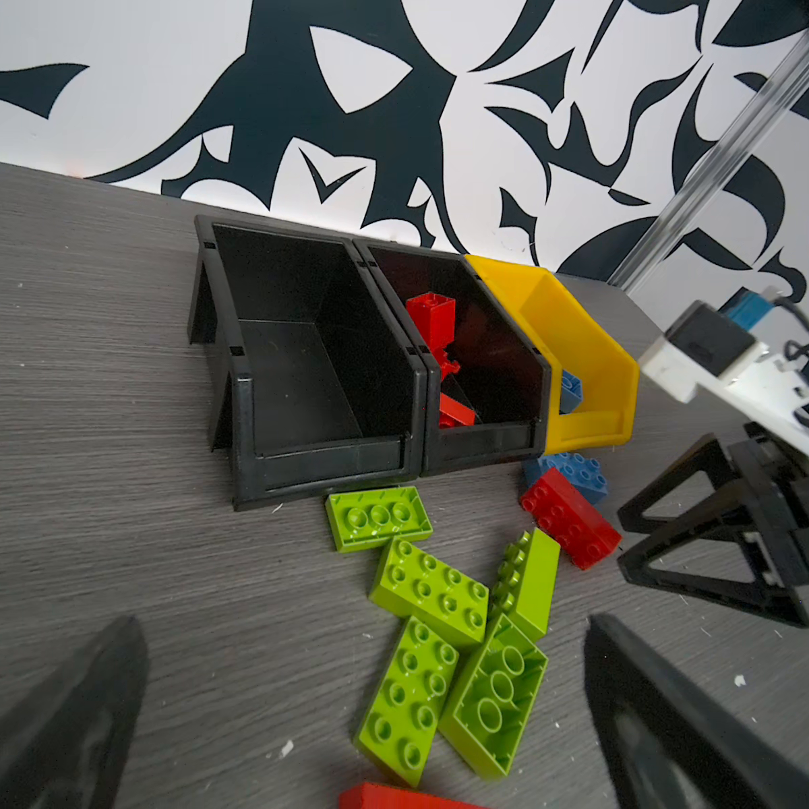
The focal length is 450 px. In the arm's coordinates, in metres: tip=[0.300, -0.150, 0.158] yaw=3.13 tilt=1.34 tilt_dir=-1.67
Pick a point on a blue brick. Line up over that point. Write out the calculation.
Blue brick: pixel (570, 397)
Going straight down, the gripper lands at: (228, 797)
Error right in the picture ≈ 0.230 m
Error up in the picture ≈ 0.248 m
Picture right, in the arm's axes = (cos(yaw), sin(yaw)) = (cos(3.13), sin(3.13)) = (-1.000, 0.012)
Picture up, in the arm's axes = (-sin(yaw), cos(yaw)) = (-0.012, -1.000)
Move = error right · picture right + error up · picture up = 0.230 · (-1.000, 0.012) + 0.248 · (-0.012, -1.000) = (-0.233, -0.245) m
Goal = tip + move = (0.300, -0.150) + (-0.233, -0.245) = (0.067, -0.395) m
Distance to move = √((-0.233)² + (-0.245)²) = 0.338 m
Lined up before moving (within 0.02 m)? 0.338 ≥ 0.02, so no
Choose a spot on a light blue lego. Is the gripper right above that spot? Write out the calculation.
Light blue lego: pixel (579, 467)
Going straight down, the gripper lands at: (228, 797)
Error right in the picture ≈ 0.244 m
Error up in the picture ≈ 0.203 m
Picture right, in the arm's axes = (cos(yaw), sin(yaw)) = (cos(3.13), sin(3.13)) = (-1.000, 0.012)
Picture up, in the arm's axes = (-sin(yaw), cos(yaw)) = (-0.012, -1.000)
Move = error right · picture right + error up · picture up = 0.244 · (-1.000, 0.012) + 0.203 · (-0.012, -1.000) = (-0.246, -0.200) m
Goal = tip + move = (0.300, -0.150) + (-0.246, -0.200) = (0.054, -0.350) m
Distance to move = √((-0.246)² + (-0.200)²) = 0.317 m
Lined up (within 0.02 m)? 0.317 ≥ 0.02, so no
